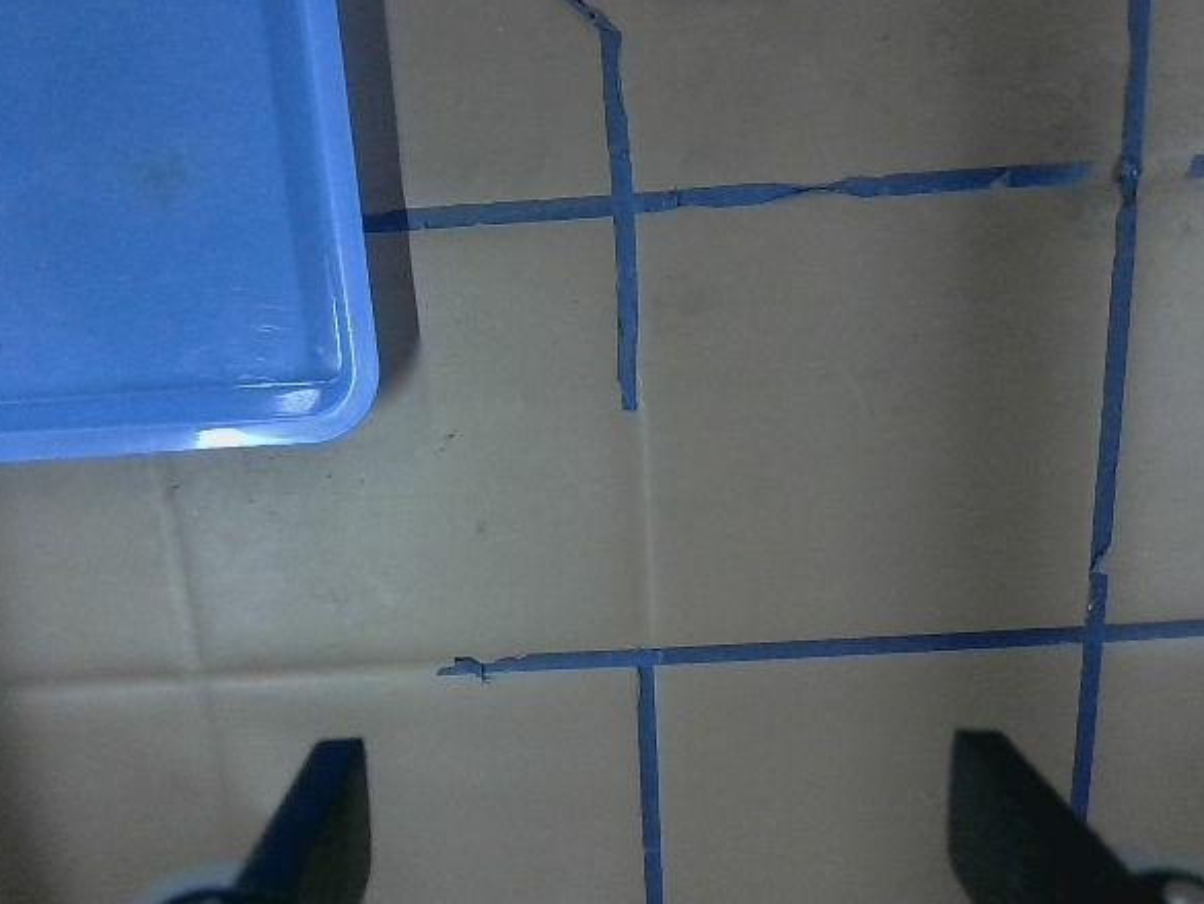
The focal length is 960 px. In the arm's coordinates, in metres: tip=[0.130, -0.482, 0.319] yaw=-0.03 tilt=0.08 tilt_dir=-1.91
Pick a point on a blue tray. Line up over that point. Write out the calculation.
Blue tray: pixel (147, 274)
Where the gripper would land: (623, 401)
Error right in the picture ~ -0.234 m
Error up in the picture ~ 0.068 m
Picture right, in the arm's axes = (cos(yaw), sin(yaw)) = (cos(-0.03), sin(-0.03)) = (1.000, -0.030)
Picture up, in the arm's axes = (-sin(yaw), cos(yaw)) = (0.030, 1.000)
Move = error right * picture right + error up * picture up = -0.234 * (1.000, -0.030) + 0.068 * (0.030, 1.000) = (-0.232, 0.075) m
Goal = tip + move = (0.130, -0.482) + (-0.232, 0.075) = (-0.102, -0.407) m
Distance to move = sqrt((-0.232)**2 + 0.075**2) = 0.244 m
Lined up to begin with (within 0.02 m)? 0.244 >= 0.02, so no
